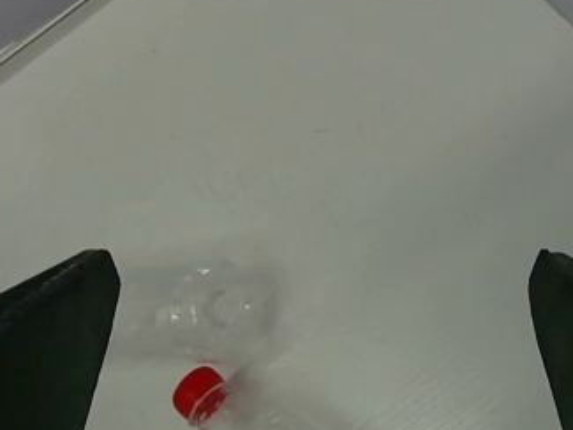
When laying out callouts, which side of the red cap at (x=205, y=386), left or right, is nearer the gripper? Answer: right
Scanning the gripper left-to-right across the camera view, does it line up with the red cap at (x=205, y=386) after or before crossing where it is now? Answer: before
